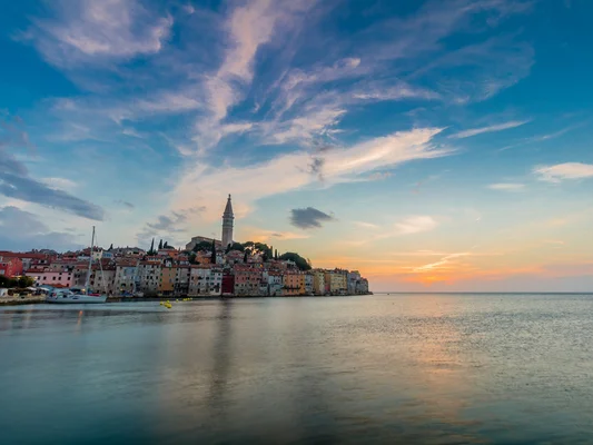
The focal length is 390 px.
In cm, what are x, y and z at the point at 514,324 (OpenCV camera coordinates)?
(2653, 1248, 4706)

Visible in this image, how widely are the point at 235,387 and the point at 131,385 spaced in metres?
4.24

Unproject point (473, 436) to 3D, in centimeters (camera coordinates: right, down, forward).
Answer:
(484, 588, 1059)

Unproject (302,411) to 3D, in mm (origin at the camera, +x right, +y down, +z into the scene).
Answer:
(185, 6164, 12696)

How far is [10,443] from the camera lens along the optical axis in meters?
10.2

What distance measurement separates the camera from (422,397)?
47.3 feet

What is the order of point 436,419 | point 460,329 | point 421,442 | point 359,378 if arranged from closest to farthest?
1. point 421,442
2. point 436,419
3. point 359,378
4. point 460,329

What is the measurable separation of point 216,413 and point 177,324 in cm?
3280

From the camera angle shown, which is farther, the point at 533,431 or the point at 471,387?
the point at 471,387

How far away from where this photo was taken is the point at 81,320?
45.4 metres

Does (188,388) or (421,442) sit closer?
(421,442)

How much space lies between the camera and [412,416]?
1234 cm

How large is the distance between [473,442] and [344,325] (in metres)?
34.0

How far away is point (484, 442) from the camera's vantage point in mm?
10222

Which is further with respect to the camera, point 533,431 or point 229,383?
point 229,383

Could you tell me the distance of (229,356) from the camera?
75.8 feet

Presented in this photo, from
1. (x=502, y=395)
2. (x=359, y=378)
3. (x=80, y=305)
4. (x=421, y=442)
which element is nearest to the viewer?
(x=421, y=442)

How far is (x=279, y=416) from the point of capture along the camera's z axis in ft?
40.2

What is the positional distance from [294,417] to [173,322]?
3714 centimetres

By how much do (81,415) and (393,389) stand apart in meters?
11.0

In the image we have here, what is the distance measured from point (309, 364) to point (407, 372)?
5.00 metres

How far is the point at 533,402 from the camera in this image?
45.3ft

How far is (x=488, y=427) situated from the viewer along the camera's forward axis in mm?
11320
